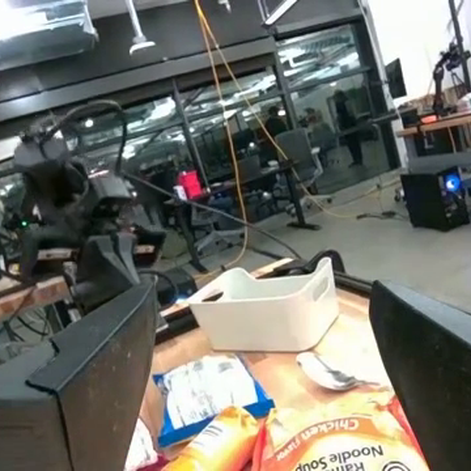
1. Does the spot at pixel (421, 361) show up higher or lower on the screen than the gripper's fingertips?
Lower
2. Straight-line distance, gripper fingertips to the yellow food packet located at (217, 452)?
29 centimetres
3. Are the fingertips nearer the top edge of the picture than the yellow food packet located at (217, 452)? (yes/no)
Yes
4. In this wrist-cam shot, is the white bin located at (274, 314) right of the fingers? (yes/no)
Yes
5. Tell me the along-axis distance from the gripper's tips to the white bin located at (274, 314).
38 centimetres
